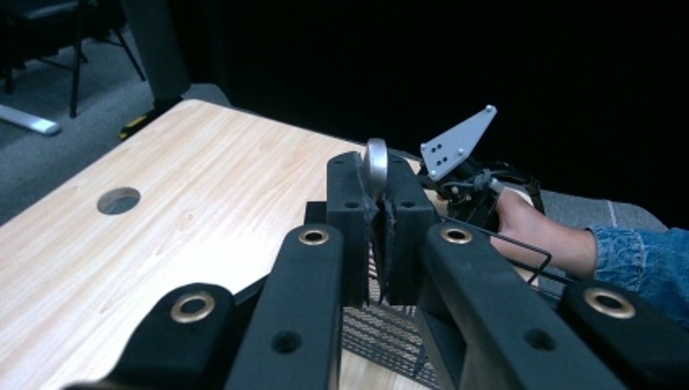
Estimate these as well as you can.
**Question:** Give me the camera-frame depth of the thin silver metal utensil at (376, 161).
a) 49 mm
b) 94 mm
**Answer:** b

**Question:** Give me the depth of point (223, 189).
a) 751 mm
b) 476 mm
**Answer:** b

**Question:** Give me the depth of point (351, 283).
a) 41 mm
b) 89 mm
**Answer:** b

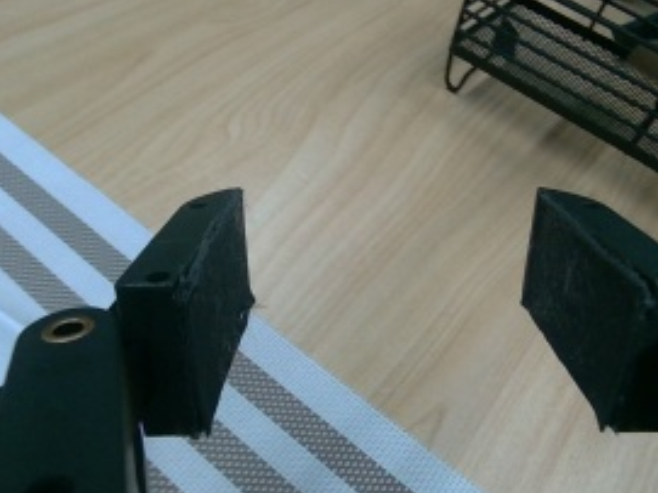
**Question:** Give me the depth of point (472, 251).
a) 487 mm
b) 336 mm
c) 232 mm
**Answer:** c

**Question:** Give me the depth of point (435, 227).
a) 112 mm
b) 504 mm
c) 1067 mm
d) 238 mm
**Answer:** d

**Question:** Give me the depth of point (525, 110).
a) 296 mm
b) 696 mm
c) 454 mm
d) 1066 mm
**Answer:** a

